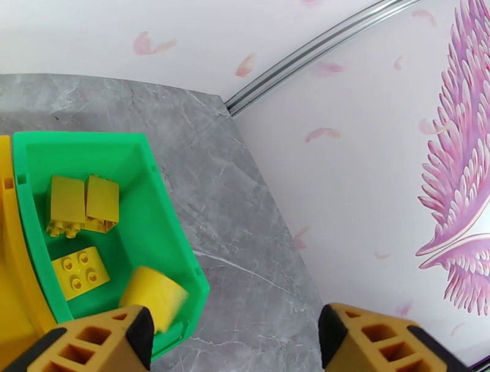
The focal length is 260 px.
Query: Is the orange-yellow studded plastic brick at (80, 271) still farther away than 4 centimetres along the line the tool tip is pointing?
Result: Yes
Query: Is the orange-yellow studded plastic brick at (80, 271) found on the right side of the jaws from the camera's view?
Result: No
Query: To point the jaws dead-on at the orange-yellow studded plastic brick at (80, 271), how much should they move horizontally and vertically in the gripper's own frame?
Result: 12.5 centimetres left / 4.7 centimetres down
